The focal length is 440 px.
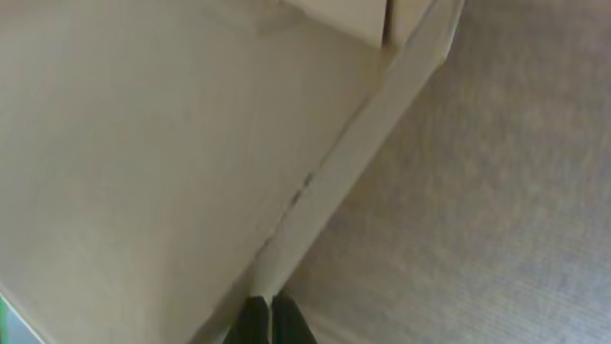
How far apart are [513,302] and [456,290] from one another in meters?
0.019

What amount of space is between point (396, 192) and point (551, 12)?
84mm

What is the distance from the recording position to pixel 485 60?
0.545ft

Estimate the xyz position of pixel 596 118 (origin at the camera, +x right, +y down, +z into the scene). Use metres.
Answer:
(0.097, -0.018, 0.154)

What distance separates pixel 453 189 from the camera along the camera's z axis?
0.172 m

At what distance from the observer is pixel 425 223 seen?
0.177 m

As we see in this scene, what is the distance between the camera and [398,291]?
7.17 inches

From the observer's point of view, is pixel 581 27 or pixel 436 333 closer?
pixel 581 27

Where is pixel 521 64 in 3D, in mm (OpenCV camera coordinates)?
(77, -38, 162)

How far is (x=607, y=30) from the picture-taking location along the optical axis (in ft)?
0.498

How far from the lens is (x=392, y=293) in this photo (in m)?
0.183

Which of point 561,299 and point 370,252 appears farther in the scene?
point 370,252

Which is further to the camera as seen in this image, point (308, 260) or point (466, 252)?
point (308, 260)

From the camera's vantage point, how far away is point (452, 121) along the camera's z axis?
0.562 feet

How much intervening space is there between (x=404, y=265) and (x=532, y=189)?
55 millimetres

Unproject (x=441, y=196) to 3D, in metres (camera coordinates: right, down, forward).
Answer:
(0.052, 0.009, 0.174)

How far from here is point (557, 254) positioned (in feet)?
0.527

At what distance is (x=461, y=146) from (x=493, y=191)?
20 mm

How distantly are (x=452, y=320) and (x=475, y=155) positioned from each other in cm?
6.3

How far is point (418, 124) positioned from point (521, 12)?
0.053 meters

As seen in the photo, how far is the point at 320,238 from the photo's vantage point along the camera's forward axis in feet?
0.634
